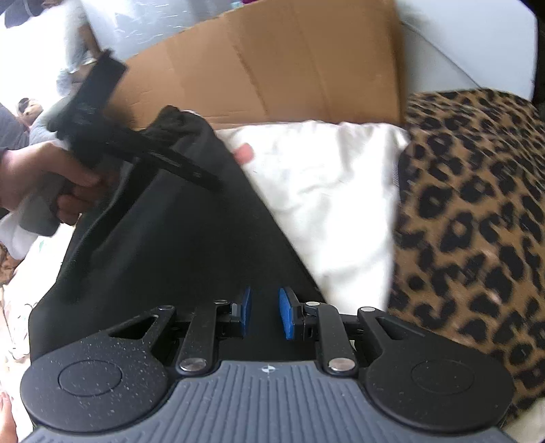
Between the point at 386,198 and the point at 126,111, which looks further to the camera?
the point at 126,111

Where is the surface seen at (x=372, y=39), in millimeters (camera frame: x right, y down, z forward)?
(124, -230, 220)

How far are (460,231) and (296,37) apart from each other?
0.31 m

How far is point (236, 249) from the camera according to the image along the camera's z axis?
227 mm

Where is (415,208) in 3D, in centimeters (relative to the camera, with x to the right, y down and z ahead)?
(9.2, -1.4, 14.0)

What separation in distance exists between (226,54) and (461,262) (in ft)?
1.42

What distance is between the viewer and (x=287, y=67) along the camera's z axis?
319 mm

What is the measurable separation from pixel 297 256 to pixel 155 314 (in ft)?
0.48

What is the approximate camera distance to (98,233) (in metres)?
0.28

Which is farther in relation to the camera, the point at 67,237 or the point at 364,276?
the point at 67,237

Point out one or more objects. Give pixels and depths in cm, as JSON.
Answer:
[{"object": "white garment", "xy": [327, 191], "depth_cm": 25.4}, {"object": "leopard-print cloth", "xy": [477, 222], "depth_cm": 11.5}, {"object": "shorts", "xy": [191, 245], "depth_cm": 24.6}]

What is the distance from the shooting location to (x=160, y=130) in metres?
0.41

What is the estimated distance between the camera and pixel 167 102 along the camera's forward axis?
0.54m

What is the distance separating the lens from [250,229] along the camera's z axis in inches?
9.30

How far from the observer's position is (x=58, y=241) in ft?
1.22

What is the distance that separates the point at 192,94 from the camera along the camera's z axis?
47.5 centimetres

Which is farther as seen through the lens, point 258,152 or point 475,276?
point 258,152

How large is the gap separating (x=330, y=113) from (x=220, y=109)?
0.771ft
